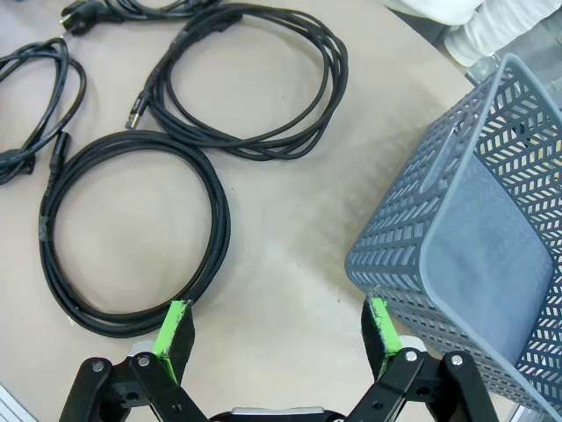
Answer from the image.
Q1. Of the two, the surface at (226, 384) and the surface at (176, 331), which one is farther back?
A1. surface at (226, 384)

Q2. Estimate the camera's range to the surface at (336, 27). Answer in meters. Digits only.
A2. 0.302

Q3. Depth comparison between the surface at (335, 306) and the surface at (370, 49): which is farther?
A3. surface at (370, 49)

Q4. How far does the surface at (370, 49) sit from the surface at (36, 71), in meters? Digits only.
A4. 0.359

